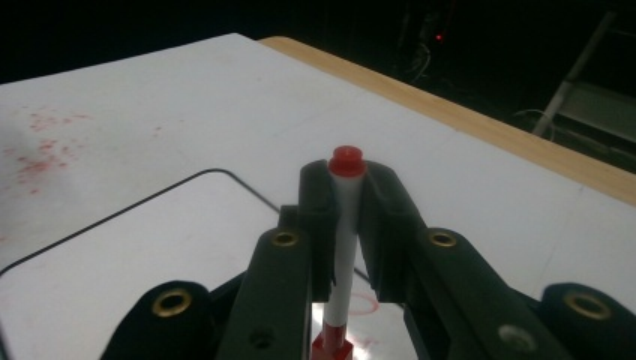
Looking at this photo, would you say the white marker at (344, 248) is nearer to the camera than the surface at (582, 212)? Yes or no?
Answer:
Yes.
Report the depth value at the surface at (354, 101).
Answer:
~384mm.
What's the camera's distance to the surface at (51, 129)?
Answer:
~302mm.
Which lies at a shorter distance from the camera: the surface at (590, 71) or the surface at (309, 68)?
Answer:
The surface at (309, 68).
